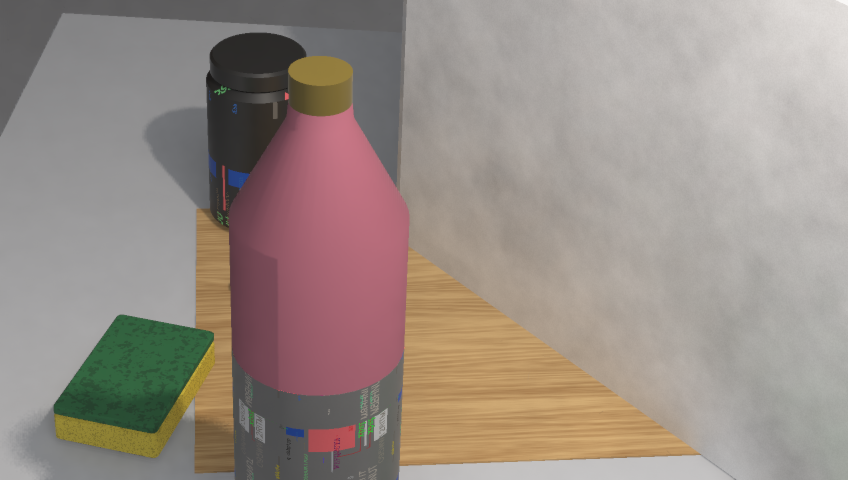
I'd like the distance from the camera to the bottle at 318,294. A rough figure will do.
The camera is 837 mm from the bottle at 318,294.
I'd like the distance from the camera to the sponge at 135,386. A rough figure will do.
The camera is 1077 mm from the sponge at 135,386.
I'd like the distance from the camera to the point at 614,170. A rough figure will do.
The camera is 1062 mm from the point at 614,170.
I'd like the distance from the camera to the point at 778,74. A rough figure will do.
The camera is 933 mm from the point at 778,74.
